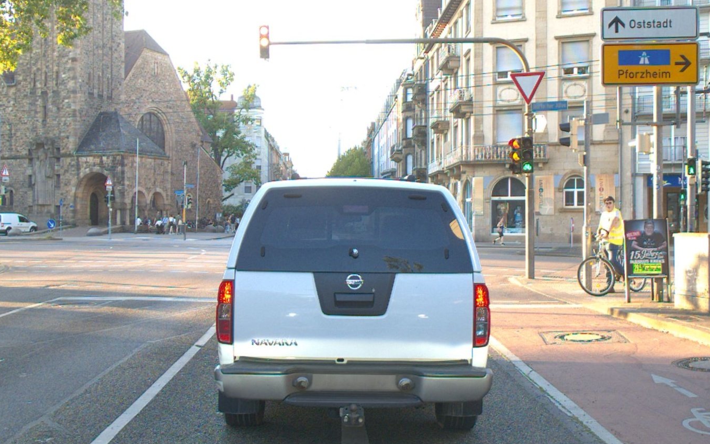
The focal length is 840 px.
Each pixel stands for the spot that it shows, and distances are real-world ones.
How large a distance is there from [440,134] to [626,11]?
53.5m

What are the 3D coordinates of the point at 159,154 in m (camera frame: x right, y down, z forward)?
(-18.32, -5.98, 79.24)

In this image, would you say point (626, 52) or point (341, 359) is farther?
point (626, 52)

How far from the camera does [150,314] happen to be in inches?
497

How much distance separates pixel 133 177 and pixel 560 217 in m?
41.1

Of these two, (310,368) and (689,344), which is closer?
(310,368)

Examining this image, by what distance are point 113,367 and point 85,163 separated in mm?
71226

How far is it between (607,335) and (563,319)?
1.58m

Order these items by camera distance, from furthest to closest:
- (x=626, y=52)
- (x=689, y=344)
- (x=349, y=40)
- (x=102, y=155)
(x=102, y=155) → (x=349, y=40) → (x=626, y=52) → (x=689, y=344)

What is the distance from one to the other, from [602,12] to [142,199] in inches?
2701

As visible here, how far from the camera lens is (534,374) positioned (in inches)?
333

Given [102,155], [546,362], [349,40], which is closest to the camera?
[546,362]

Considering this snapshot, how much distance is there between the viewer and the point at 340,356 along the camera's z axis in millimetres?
5250

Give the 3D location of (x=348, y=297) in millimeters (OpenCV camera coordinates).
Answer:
(-37, 447, 5247)

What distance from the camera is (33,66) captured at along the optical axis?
3094 inches

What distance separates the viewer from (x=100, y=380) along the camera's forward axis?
790cm

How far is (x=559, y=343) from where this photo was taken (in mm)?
10135

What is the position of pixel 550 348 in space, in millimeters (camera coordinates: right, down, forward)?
(2248, 1390, 9708)

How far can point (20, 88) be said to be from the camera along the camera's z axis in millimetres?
78740

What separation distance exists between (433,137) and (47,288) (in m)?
56.2

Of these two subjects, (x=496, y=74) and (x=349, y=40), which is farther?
(x=496, y=74)

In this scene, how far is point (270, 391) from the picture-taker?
5.11 metres

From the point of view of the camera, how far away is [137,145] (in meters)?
77.1
